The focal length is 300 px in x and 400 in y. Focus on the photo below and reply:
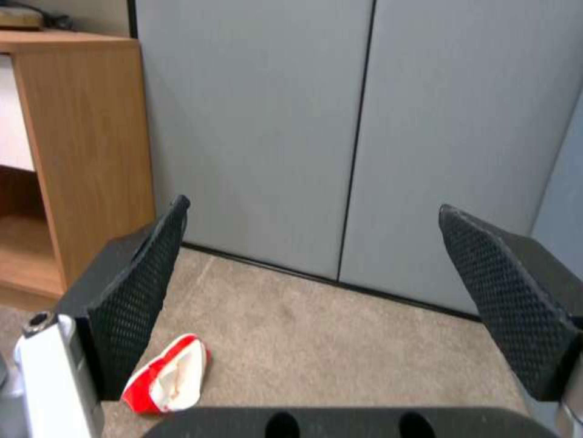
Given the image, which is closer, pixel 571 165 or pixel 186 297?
pixel 571 165

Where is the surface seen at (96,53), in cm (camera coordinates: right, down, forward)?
(-41.1, -26.2, 61.1)

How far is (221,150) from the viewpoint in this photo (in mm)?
796

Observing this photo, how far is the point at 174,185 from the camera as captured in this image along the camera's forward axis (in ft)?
2.825

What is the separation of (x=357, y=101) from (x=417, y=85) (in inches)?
5.23

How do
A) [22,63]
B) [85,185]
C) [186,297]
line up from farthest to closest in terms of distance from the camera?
1. [186,297]
2. [85,185]
3. [22,63]

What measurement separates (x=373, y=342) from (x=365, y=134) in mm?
374

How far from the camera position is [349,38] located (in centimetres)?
65.2

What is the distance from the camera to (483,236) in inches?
3.69

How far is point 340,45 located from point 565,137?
0.478 metres

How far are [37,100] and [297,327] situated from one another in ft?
2.010

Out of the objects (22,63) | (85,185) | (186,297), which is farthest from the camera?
(186,297)

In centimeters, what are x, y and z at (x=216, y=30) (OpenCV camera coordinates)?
(-18.1, -34.2, 70.2)

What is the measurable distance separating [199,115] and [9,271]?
0.507m

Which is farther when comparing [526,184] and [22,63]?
[526,184]

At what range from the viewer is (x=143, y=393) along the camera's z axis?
52.4 centimetres

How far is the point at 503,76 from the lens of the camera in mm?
608

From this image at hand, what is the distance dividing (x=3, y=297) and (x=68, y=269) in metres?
0.212

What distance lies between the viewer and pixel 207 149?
2.635 feet

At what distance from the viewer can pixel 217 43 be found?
0.711 meters

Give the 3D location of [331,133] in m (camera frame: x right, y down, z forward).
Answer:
(0.096, -0.159, 0.724)

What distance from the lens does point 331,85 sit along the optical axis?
0.690m

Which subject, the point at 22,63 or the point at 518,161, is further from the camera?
the point at 518,161
